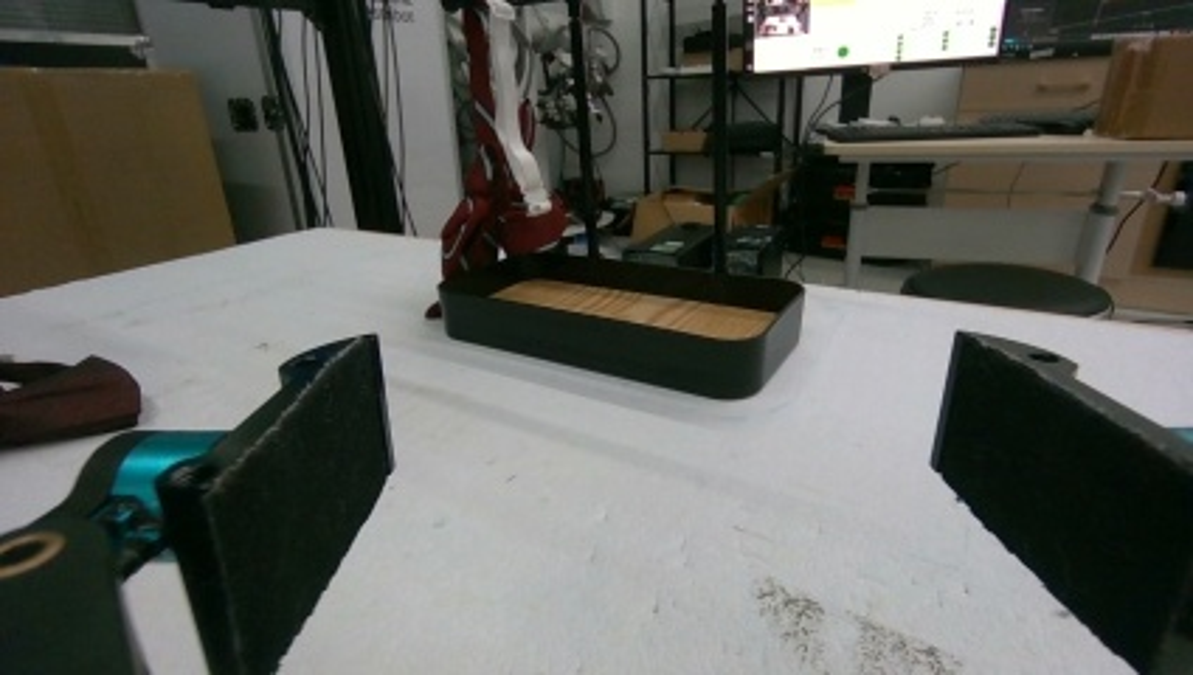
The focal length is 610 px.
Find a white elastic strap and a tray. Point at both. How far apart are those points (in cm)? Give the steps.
White elastic strap: at (524, 167), depth ≈ 36.5 cm
Tray: at (544, 316), depth ≈ 31.8 cm
Offset across the image ≈ 9.2 cm
Depth offset = 36.5 - 31.8 = 4.7 cm
Distance = √(offset across the image² + depth offset²) = √(9.2² + 4.7²) = 10.3 cm
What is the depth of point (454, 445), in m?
0.253
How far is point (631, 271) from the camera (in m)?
0.394
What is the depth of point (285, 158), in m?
2.029
